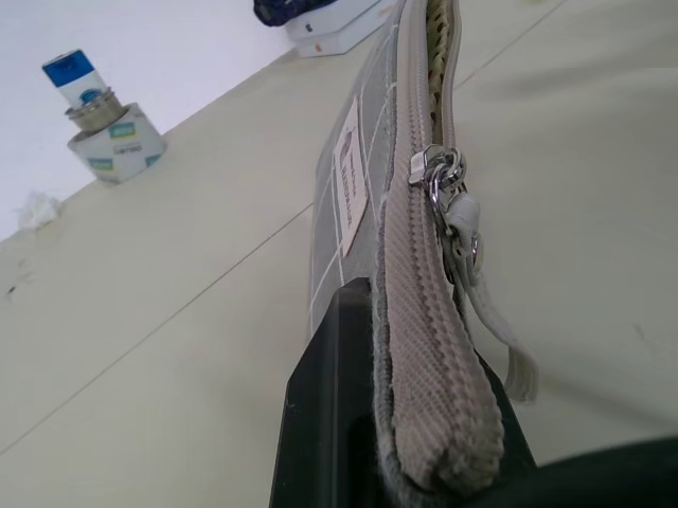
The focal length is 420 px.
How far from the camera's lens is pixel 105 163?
0.50 m

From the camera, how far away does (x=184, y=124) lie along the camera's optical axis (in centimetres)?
58.9

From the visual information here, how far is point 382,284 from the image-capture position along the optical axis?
70 millimetres

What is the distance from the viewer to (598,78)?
0.843 ft

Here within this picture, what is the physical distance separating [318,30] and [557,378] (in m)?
0.51

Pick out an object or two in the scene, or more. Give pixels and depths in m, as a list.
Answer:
- metal slider (441, 176): 0.077 m

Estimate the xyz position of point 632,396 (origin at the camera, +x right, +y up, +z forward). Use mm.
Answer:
(87, -41, 122)

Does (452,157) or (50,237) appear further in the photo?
(50,237)

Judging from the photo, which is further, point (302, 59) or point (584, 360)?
point (302, 59)

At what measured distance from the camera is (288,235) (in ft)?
0.91

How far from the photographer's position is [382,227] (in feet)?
0.26

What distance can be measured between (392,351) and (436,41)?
87 mm

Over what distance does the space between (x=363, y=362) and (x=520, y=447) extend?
25 mm

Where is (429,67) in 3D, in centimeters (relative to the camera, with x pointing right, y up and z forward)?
(2.3, 4.8, 10.6)

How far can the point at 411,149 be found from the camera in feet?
0.28

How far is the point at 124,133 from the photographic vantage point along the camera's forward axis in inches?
19.41

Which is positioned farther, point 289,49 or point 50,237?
point 289,49

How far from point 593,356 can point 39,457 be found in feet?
0.85
